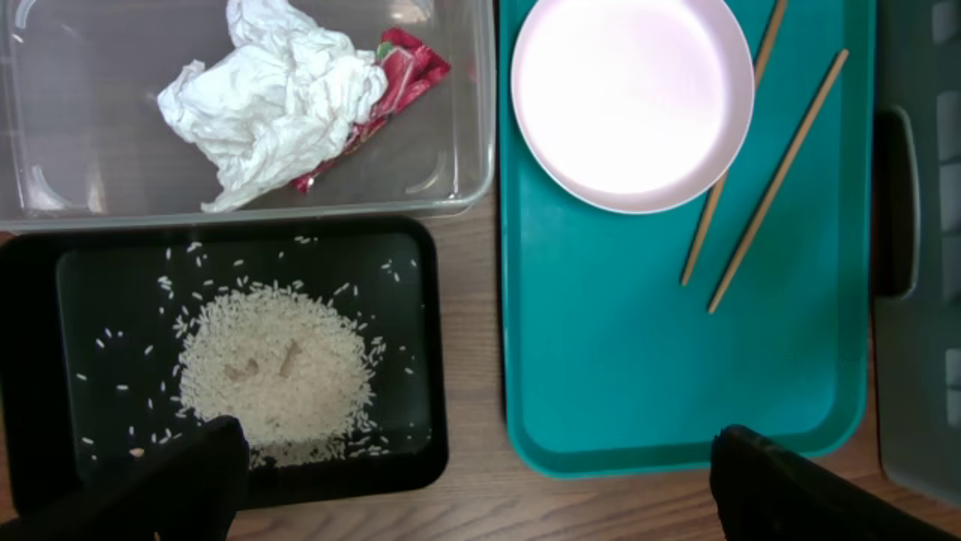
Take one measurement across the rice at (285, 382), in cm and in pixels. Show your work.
True size ≈ 13.3 cm
Endpoints: (192, 334), (359, 420)
Apparent size = √((359 − 192)² + (420 − 334)²) = 188 px
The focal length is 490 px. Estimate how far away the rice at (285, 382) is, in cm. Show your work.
Distance from the camera = focal length × true size / apparent size = 490 × 13.3 / 188 = 34.7 cm
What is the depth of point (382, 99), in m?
0.317
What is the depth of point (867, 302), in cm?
39.8
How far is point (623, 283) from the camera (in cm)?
38.2
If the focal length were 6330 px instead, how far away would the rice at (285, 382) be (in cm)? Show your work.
Distance from the camera = focal length × true size / apparent size = 6330 × 13.3 / 188 = 447.8 cm
